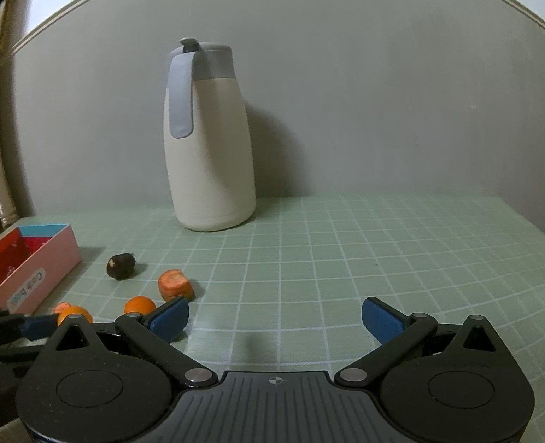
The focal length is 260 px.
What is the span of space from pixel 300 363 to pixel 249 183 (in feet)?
0.882

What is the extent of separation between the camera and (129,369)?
52mm

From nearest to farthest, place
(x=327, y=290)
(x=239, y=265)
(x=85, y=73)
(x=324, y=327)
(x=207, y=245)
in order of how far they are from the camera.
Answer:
(x=324, y=327), (x=327, y=290), (x=239, y=265), (x=207, y=245), (x=85, y=73)

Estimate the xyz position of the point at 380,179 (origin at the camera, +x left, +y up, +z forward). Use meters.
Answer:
(-0.208, 0.083, 0.479)

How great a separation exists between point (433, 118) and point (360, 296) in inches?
15.81

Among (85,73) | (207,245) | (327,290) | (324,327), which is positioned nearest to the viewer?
(324,327)

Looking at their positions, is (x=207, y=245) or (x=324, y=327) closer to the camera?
(x=324, y=327)

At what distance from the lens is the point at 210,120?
1.012 feet

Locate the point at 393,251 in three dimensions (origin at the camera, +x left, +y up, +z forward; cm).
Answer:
(-14.8, -3.5, 29.9)

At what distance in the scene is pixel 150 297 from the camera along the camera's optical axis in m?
0.247

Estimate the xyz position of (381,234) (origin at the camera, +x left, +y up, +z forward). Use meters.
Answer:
(-0.148, -0.017, 0.338)

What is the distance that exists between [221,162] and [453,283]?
31.4cm

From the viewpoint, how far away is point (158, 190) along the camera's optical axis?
0.522m

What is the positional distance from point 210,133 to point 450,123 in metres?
0.452

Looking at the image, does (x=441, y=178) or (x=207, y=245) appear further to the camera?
(x=441, y=178)

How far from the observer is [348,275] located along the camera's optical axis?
265 millimetres

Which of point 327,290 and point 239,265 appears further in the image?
point 239,265

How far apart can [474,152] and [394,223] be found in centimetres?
30.2

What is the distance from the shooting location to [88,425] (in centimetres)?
3.0

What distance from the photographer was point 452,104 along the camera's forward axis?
0.399m

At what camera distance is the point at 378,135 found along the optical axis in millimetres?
446

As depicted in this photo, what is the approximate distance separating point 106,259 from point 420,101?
0.593m

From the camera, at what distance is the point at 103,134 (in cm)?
47.5
